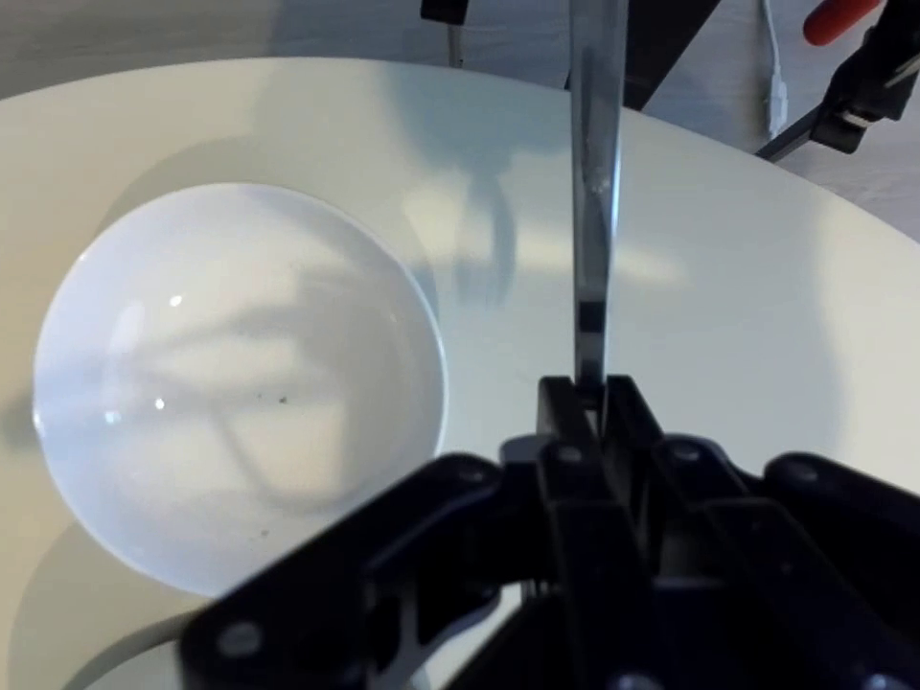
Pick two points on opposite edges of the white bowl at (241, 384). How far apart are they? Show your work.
Real size ~ 17.4 cm
Edge pixels: (55, 482), (394, 261)
Size in the image = sqrt((394 - 55)**2 + (482 - 261)**2) = 405 px
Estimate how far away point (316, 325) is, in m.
0.341
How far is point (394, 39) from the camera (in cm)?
107.8
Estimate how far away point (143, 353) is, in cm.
33.9
